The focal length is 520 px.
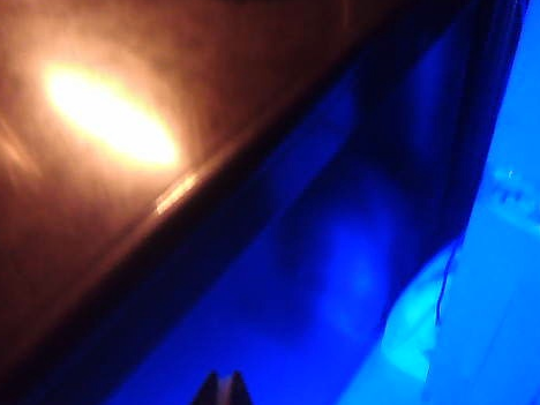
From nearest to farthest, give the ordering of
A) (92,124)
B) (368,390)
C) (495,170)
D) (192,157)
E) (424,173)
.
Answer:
(192,157), (92,124), (495,170), (424,173), (368,390)

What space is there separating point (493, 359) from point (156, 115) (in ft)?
1.543

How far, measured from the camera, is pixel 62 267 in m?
0.220

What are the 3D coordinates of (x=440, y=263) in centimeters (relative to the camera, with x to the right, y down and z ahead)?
(29.5, 10.6, 91.6)

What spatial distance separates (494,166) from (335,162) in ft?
0.476

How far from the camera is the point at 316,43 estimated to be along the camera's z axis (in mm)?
308

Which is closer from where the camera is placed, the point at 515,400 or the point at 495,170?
the point at 495,170

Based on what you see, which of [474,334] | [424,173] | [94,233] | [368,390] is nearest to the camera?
[94,233]

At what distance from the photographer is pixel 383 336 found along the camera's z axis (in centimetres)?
90.2

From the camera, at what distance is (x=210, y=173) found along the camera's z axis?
0.248 metres

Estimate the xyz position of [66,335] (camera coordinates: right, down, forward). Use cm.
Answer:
(-7.7, 5.0, 20.3)

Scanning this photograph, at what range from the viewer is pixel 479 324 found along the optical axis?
54.6cm

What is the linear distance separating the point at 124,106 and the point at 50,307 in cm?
12.4

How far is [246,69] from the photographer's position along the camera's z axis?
298 millimetres

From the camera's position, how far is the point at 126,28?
0.345 meters

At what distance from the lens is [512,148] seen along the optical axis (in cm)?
37.4

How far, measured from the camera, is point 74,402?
0.218 m

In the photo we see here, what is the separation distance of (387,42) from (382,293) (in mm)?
576

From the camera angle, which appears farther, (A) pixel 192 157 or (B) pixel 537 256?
(B) pixel 537 256

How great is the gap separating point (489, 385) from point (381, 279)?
0.718 feet

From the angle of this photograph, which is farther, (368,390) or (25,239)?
(368,390)

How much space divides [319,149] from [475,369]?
433 mm

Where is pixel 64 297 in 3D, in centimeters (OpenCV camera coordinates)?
(-8.1, 3.7, 21.0)
